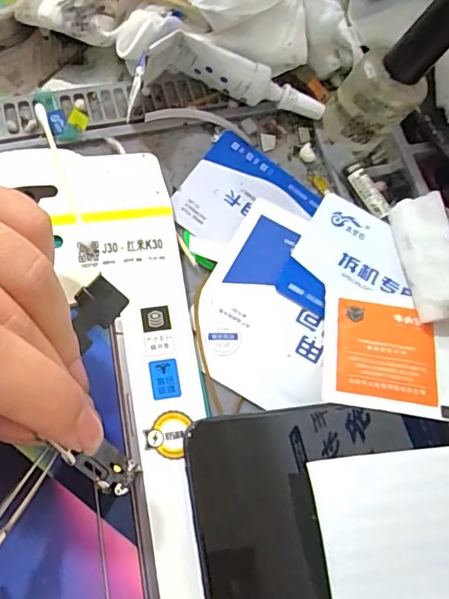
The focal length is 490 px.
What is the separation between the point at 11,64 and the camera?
22.9cm

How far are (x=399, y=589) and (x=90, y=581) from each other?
10.3 cm

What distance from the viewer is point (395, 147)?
0.26m

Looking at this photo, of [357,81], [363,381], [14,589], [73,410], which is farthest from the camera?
[357,81]

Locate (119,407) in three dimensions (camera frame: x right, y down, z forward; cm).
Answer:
(-4.2, 4.2, 19.0)

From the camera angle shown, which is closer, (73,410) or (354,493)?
(73,410)

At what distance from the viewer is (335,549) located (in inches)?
6.47

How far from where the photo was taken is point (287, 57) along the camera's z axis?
0.24m

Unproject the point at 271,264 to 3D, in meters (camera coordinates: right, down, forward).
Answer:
(0.019, -0.015, 0.220)

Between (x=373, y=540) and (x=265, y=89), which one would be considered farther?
(x=265, y=89)

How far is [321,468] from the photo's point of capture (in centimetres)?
17.4

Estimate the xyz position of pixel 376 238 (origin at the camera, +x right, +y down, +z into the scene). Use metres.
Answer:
(0.066, -0.027, 0.229)

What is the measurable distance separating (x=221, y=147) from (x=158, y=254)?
0.213ft

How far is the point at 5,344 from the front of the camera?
0.12m

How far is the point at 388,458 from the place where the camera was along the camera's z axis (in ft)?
0.57

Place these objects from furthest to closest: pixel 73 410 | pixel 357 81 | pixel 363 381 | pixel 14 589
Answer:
1. pixel 357 81
2. pixel 363 381
3. pixel 14 589
4. pixel 73 410

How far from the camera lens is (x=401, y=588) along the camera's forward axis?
166 millimetres

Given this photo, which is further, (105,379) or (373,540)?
(105,379)

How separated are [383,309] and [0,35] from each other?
0.717 feet

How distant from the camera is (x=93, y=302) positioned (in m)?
0.20

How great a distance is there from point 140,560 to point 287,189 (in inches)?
6.70

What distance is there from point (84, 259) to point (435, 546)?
0.16 metres

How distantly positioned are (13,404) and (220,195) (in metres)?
0.14
